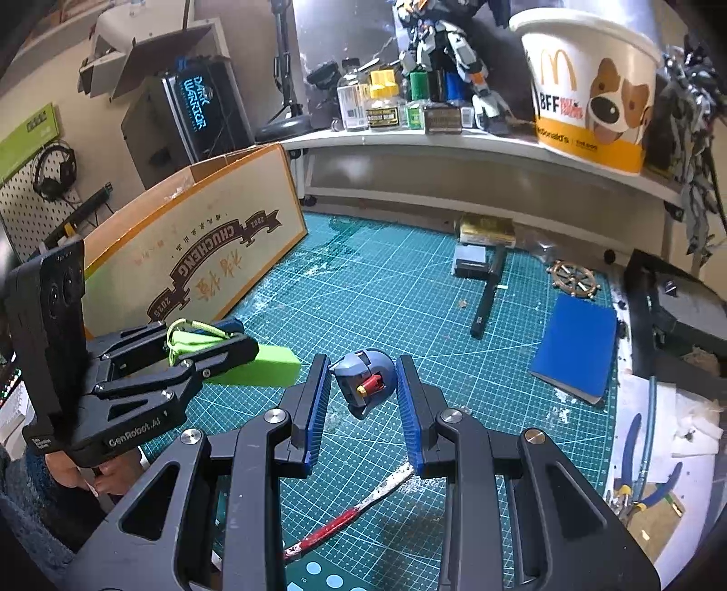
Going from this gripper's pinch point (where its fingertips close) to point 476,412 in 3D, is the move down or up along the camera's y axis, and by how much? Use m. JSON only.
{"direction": "down", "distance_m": 0.054}

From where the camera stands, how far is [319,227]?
44.6 cm

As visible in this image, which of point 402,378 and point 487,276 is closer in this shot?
point 402,378

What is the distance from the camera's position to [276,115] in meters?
0.47

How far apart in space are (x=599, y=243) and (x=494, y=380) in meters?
0.27

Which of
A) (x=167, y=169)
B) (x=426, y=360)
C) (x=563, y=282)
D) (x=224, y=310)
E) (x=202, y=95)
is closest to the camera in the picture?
(x=426, y=360)

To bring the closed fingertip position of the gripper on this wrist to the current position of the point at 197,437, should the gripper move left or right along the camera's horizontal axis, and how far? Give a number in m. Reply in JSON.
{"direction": "left", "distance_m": 0.048}

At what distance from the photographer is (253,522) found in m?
0.04

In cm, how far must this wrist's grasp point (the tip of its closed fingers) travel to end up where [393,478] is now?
9.6

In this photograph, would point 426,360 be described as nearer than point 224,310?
Yes

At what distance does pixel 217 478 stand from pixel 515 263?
1.132 ft

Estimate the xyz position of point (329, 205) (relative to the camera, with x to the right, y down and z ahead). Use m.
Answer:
(-0.059, -0.165, 0.509)

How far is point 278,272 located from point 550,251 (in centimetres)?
35.7

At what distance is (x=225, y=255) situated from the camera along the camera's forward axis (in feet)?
0.98

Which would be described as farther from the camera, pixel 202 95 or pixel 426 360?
pixel 202 95

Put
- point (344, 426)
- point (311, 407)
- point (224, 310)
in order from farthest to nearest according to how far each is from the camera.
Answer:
point (224, 310), point (344, 426), point (311, 407)

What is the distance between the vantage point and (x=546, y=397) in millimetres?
178

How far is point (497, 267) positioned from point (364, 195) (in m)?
0.27

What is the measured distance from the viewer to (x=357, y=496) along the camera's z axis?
0.15 metres

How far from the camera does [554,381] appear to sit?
0.595 ft

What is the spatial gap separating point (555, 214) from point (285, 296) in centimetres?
38.2

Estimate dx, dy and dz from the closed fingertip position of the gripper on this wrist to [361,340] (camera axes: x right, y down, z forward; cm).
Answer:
(-0.1, 0.8, 13.1)

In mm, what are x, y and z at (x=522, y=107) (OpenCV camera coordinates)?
(198, -227, 245)

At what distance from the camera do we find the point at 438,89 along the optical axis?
0.24 metres

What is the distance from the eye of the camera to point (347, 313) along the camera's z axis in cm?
29.0

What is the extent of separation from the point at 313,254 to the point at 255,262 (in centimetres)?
8.3

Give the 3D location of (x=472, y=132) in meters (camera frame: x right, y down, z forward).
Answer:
(0.131, -0.189, 0.271)
